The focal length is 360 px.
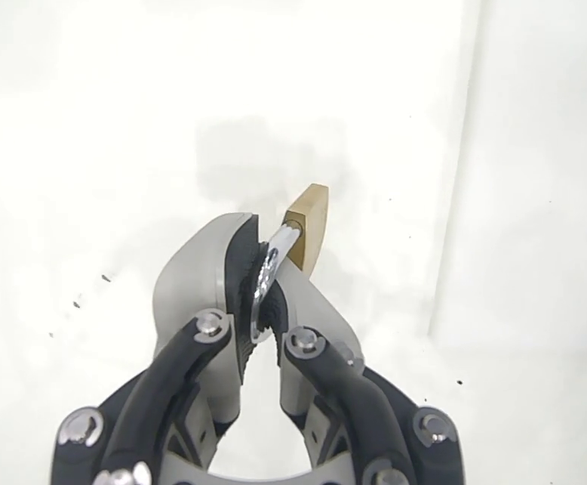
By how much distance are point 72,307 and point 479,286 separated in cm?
21.2

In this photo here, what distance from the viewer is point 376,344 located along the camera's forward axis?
0.196 m

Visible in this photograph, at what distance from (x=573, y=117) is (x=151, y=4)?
0.623 feet

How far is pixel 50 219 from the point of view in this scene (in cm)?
16.6

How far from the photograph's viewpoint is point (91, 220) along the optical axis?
0.551ft

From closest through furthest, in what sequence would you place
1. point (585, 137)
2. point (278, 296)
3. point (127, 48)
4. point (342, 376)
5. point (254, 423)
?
1. point (342, 376)
2. point (278, 296)
3. point (127, 48)
4. point (585, 137)
5. point (254, 423)

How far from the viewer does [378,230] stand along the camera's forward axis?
177 mm

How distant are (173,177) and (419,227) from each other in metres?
0.119

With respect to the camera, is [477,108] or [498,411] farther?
[498,411]

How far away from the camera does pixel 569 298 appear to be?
7.59 inches

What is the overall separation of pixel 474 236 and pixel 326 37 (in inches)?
4.52

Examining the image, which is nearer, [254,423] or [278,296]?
[278,296]

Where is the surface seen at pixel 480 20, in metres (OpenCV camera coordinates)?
(0.078, -0.092, 0.152)

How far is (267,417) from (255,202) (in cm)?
12.7

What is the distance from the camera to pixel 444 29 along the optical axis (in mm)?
153

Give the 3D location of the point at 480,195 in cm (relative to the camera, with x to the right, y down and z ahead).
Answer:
(8.8, -2.2, 17.4)

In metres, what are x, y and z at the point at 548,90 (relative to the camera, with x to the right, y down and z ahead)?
(0.112, -0.067, 0.162)

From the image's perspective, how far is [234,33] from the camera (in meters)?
0.149

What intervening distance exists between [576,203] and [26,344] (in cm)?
29.5

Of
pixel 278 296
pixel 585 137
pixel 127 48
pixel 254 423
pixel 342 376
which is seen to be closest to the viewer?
pixel 342 376

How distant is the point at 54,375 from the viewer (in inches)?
7.58

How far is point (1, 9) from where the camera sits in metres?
0.139

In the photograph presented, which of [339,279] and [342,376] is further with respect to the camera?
[339,279]
